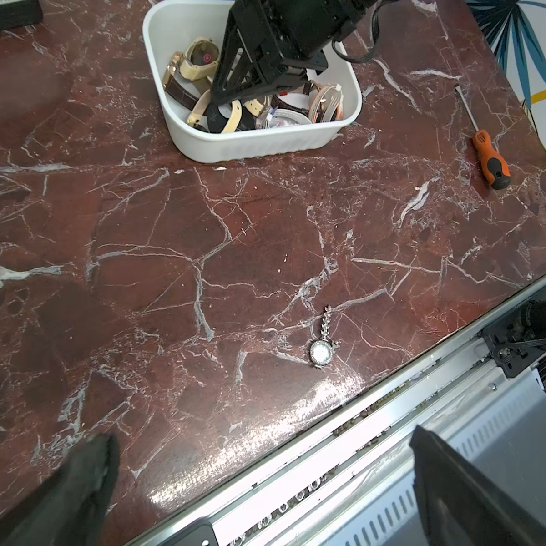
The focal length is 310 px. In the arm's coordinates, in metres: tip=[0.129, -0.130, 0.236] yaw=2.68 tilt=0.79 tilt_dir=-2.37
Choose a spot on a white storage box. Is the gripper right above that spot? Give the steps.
White storage box: at (178, 21)
Spot straight below the gripper: (190, 387)
Gap right in the picture ~ -0.040 m
Gap up in the picture ~ 0.369 m
Picture right, in the arm's axes = (cos(yaw), sin(yaw)) = (cos(2.68), sin(2.68)) = (-0.895, 0.445)
Picture up, in the arm's axes = (-sin(yaw), cos(yaw)) = (-0.445, -0.895)
Move = gap right * picture right + gap up * picture up = -0.040 * (-0.895, 0.445) + 0.369 * (-0.445, -0.895) = (-0.128, -0.348) m
Goal = tip + move = (0.129, -0.130) + (-0.128, -0.348) = (0.001, -0.478) m
Length of the move = sqrt((-0.128)**2 + (-0.348)**2) = 0.371 m
Lined up (within 0.02 m)? 0.371 >= 0.02, so no
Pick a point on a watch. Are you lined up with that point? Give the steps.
Watch: at (175, 89)
Spot straight below the gripper: (190, 387)
Gap right in the picture ~ -0.038 m
Gap up in the picture ~ 0.304 m
Picture right, in the arm's axes = (cos(yaw), sin(yaw)) = (cos(2.68), sin(2.68)) = (-0.895, 0.445)
Picture up, in the arm's axes = (-sin(yaw), cos(yaw)) = (-0.445, -0.895)
Move = gap right * picture right + gap up * picture up = -0.038 * (-0.895, 0.445) + 0.304 * (-0.445, -0.895) = (-0.101, -0.289) m
Goal = tip + move = (0.129, -0.130) + (-0.101, -0.289) = (0.028, -0.419) m
Length of the move = sqrt((-0.101)**2 + (-0.289)**2) = 0.306 m
Lined up (within 0.02 m)? 0.306 >= 0.02, so no
